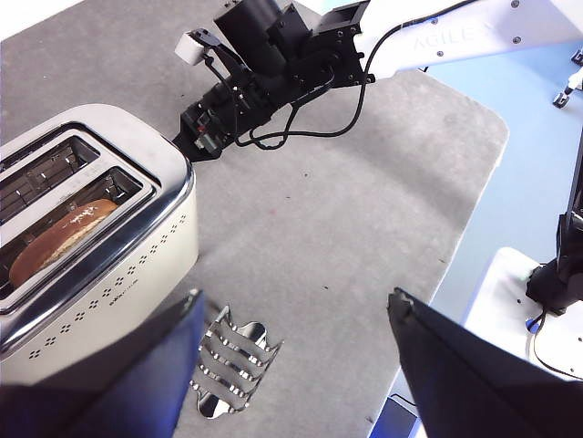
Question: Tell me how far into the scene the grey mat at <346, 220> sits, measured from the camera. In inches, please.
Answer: 24.2

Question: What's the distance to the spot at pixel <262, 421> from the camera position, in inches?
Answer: 18.0

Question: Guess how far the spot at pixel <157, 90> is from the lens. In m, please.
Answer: 0.678

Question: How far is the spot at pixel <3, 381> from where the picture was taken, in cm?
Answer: 31.4

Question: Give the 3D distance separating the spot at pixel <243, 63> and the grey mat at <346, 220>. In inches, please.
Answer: 10.6

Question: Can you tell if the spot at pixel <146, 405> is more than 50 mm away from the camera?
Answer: yes

